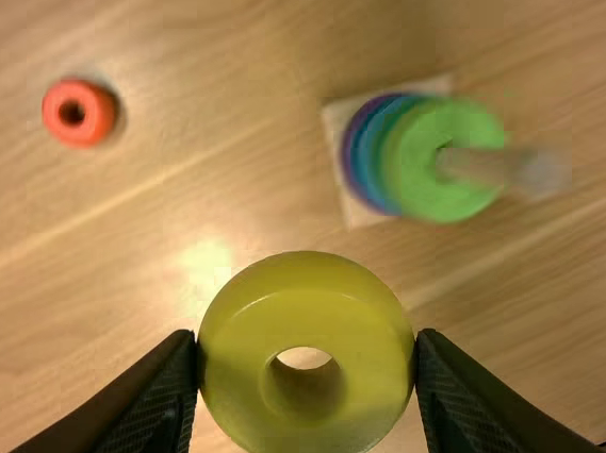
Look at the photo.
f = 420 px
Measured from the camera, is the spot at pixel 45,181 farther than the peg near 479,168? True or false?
True.

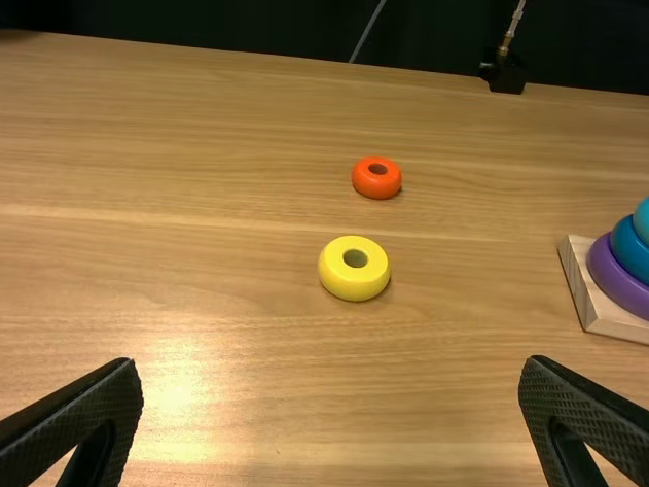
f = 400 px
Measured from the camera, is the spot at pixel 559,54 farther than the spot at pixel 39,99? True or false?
True.

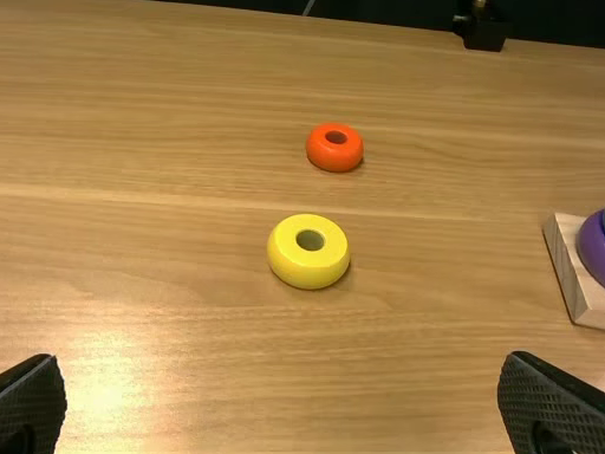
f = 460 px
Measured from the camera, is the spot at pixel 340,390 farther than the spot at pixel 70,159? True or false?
False.

